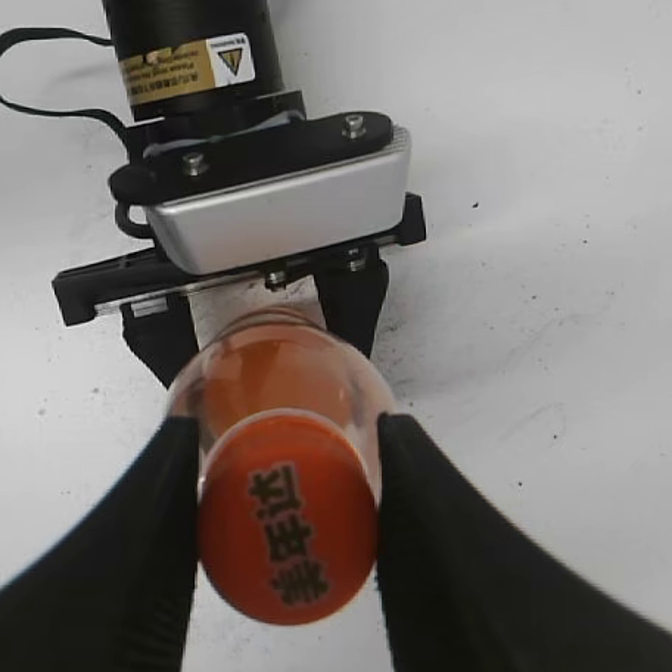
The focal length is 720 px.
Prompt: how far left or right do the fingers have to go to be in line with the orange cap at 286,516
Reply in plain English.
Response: Around 0.1 cm left.

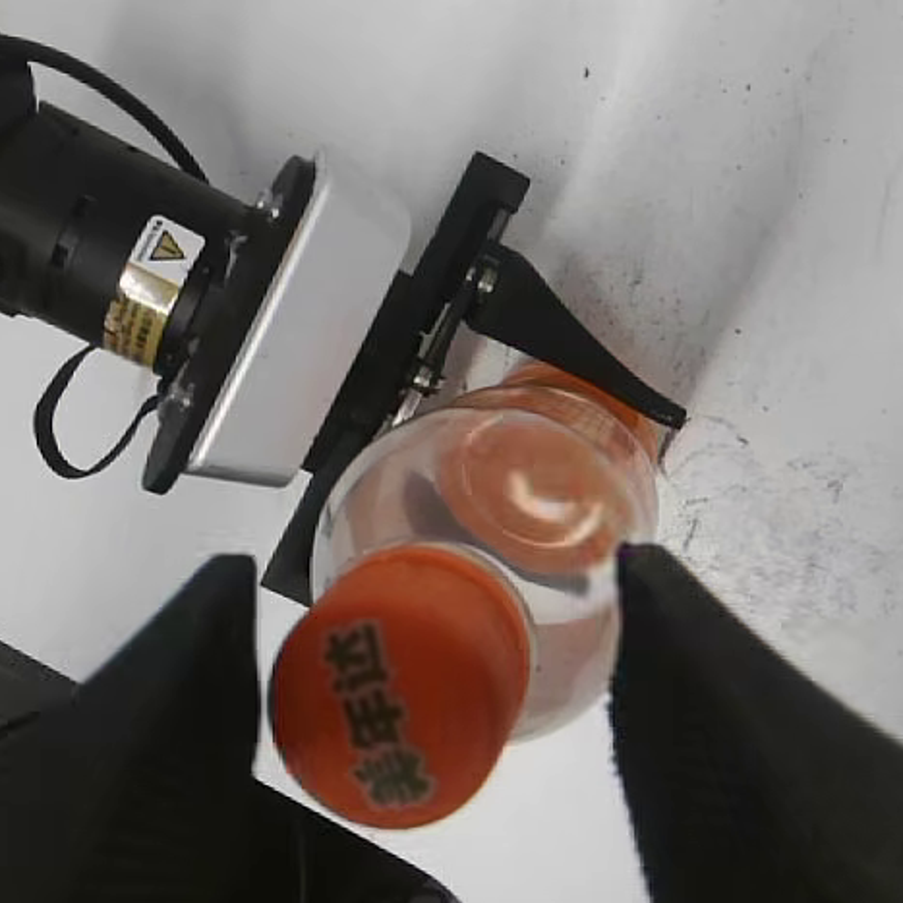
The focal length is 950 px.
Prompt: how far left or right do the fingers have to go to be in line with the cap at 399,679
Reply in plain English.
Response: Around 0.4 cm left.

